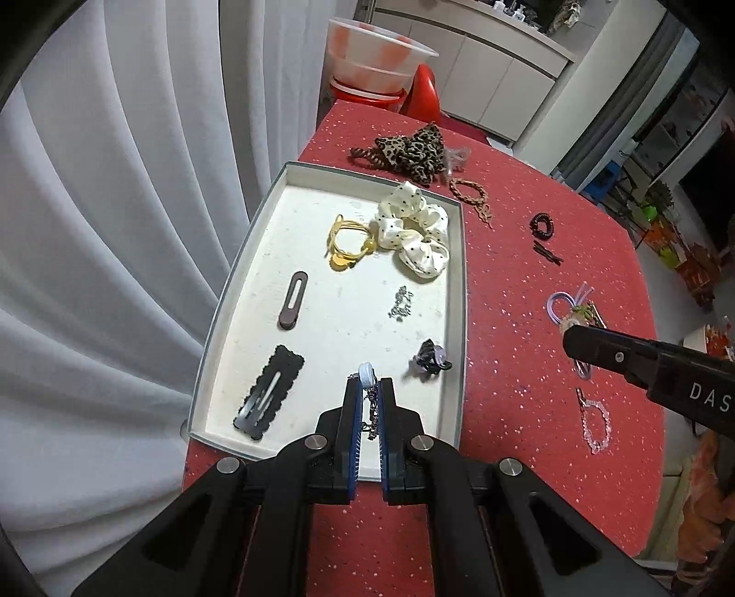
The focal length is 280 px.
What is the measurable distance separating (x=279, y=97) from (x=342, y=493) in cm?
74.0

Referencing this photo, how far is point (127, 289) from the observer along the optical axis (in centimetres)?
24.1

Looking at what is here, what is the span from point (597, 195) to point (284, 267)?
2.20 meters

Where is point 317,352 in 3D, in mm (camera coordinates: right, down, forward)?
(-44, 33, 237)

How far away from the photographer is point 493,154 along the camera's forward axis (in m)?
0.43

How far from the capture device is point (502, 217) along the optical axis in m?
0.36

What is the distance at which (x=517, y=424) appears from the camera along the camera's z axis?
249mm

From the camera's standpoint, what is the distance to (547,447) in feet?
0.80

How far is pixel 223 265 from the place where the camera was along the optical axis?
0.50m

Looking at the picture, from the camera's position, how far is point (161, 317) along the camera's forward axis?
13.12 inches

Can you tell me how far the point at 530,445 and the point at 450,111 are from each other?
1790 mm

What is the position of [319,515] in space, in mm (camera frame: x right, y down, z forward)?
(-41, 165, 189)

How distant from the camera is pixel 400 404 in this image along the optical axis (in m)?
0.23

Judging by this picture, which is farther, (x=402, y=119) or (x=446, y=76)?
(x=446, y=76)

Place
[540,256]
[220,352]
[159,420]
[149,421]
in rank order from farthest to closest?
1. [159,420]
2. [149,421]
3. [540,256]
4. [220,352]

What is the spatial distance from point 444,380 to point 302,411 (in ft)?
0.42

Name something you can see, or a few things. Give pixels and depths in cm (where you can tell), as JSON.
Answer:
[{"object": "yellow hair tie", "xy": [345, 243]}, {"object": "black scalloped clip", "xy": [269, 394], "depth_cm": 21.3}, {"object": "white tray", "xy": [257, 321], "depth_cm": 23.7}, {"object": "white bead", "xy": [366, 371], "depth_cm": 12.8}, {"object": "small chain", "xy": [400, 304]}, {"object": "brown clip", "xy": [292, 301], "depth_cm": 24.9}]
